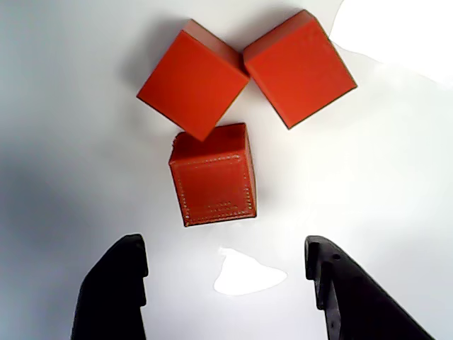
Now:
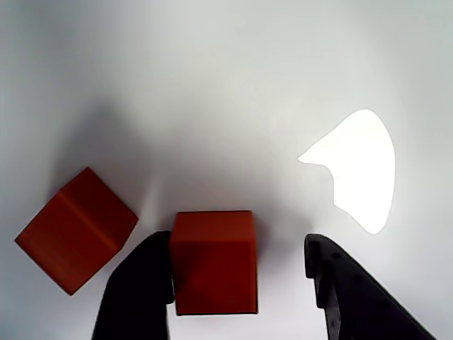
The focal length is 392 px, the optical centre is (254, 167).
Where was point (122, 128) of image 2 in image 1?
out of view
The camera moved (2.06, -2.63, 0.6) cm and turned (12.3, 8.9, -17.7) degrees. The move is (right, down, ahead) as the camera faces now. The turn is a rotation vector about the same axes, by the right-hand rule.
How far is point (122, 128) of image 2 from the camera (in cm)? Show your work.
Match in image 1: out of view, so can't triangulate
Estimated depth ≈ 10.8 cm
